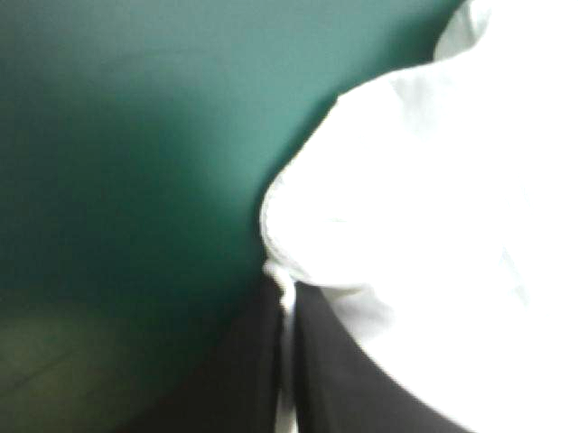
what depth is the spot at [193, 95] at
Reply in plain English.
Close to 0.098 m.
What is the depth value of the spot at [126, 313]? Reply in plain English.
0.104 m from the camera.
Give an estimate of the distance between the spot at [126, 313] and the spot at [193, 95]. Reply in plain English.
Roughly 0.053 m in a straight line.
